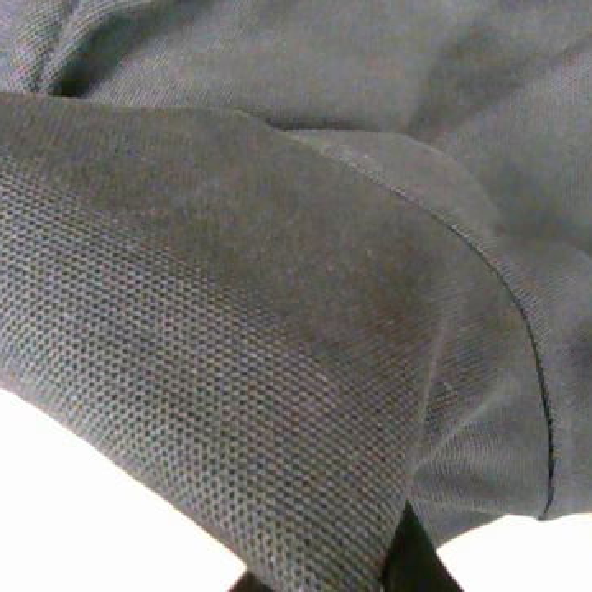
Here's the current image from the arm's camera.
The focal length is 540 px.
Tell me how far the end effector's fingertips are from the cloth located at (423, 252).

about 4.9 cm

